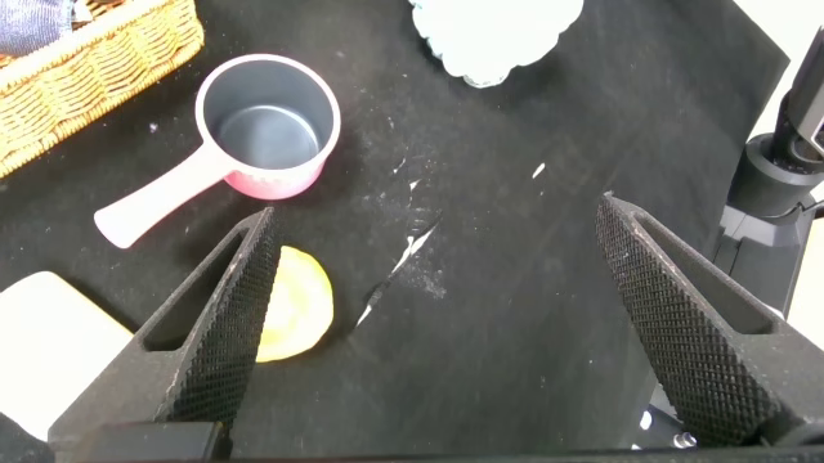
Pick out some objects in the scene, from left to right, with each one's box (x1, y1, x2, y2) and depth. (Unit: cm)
- wicker basket: [0, 0, 203, 177], 23.8 cm
- white cutting board: [0, 271, 133, 441], 22.3 cm
- pink saucepan: [94, 54, 340, 248], 31.9 cm
- yellow round object: [256, 247, 333, 363], 23.8 cm

